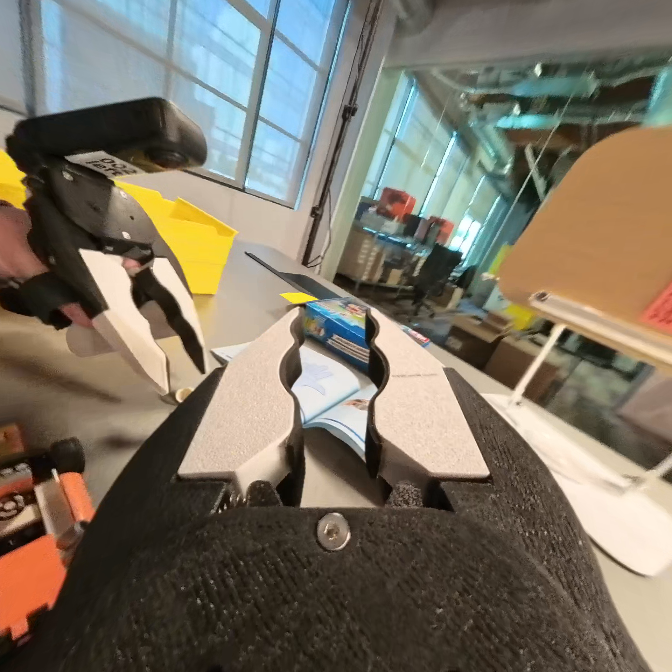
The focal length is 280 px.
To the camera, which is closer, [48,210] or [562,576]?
[562,576]

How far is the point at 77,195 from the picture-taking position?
0.180 metres

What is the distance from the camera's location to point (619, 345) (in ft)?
0.932

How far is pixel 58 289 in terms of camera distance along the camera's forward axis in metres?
0.174

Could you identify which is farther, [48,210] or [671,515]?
[671,515]

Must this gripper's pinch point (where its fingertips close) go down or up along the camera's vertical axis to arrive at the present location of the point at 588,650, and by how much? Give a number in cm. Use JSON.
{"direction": "down", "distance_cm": 5.6}

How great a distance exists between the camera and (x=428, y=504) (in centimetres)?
6.7

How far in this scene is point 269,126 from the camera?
2.923 m

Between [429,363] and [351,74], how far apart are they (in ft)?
13.627

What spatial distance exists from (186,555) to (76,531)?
0.363 feet

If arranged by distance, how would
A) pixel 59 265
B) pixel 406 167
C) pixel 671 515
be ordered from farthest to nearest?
pixel 406 167 > pixel 671 515 > pixel 59 265

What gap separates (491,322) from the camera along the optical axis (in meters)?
2.843

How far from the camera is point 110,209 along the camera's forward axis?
200mm

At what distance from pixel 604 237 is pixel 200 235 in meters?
0.483

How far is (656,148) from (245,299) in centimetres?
54.4

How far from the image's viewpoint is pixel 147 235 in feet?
0.733

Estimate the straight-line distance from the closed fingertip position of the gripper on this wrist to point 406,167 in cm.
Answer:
529.7

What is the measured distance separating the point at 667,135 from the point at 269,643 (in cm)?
52.5

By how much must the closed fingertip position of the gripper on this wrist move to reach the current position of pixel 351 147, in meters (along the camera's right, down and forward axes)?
(0.171, -2.107, 3.014)

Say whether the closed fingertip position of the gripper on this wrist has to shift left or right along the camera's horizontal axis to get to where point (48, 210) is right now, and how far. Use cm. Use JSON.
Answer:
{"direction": "left", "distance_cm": 16.7}

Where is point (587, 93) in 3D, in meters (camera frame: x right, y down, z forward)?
(2.427, -2.333, 2.717)

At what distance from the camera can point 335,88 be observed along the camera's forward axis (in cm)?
309.8

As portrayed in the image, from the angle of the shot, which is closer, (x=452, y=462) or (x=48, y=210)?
(x=452, y=462)

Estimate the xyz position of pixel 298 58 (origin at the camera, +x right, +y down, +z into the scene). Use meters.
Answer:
(-0.370, -2.750, 2.799)

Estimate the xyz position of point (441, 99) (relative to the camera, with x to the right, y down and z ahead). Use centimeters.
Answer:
(153.1, -342.5, 409.0)

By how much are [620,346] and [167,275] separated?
1.416ft

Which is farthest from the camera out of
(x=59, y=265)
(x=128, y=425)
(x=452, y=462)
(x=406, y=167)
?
(x=406, y=167)
